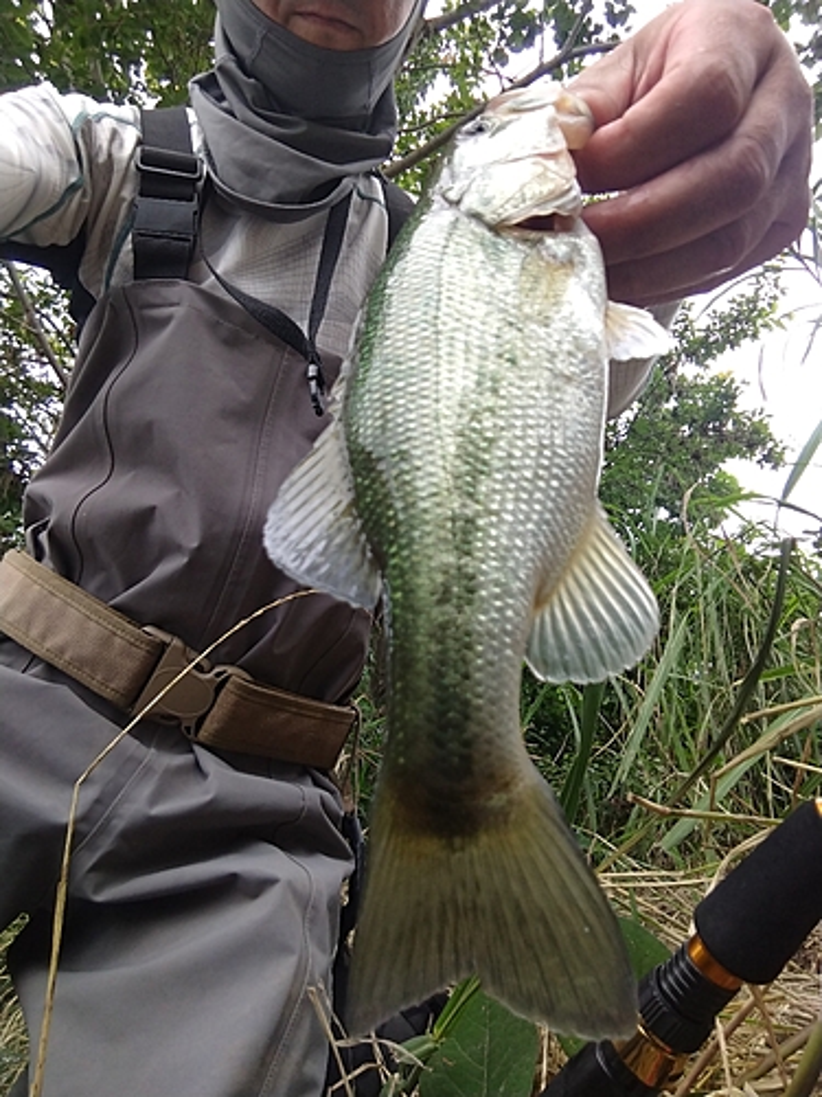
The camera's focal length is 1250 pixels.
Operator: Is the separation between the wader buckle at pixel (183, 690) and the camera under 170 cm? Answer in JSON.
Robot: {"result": true}
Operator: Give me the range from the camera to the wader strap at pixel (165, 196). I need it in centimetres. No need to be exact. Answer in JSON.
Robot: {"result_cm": 90}
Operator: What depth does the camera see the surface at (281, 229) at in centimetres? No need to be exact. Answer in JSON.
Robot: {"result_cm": 95}
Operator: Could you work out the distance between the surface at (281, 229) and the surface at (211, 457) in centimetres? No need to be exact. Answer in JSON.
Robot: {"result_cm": 20}
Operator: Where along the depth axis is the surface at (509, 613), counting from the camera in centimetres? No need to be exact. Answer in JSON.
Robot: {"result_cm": 62}
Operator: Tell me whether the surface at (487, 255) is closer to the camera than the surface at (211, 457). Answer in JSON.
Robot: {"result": true}
